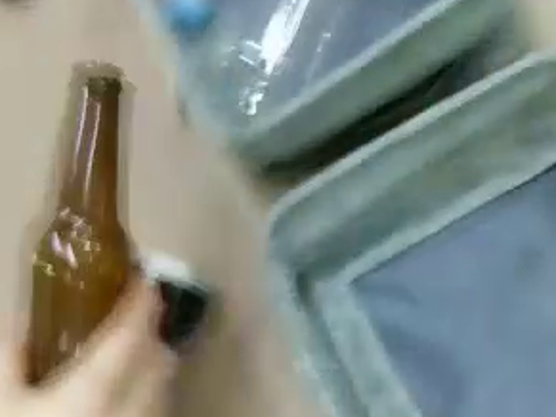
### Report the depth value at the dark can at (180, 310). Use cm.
44.0 cm

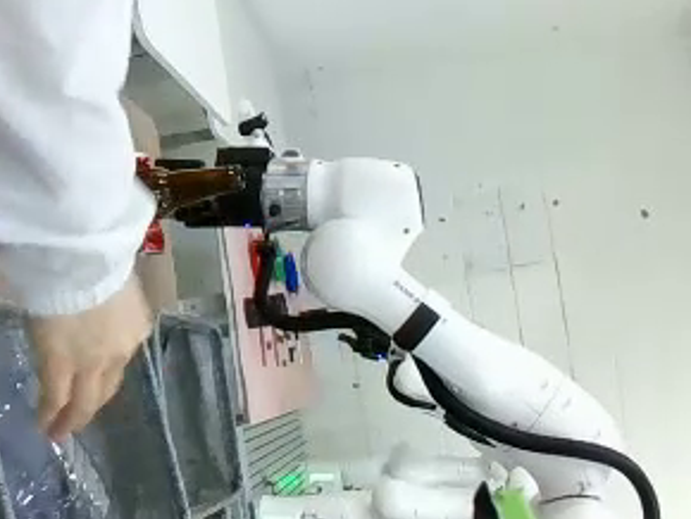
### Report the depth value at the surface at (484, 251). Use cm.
365.8 cm

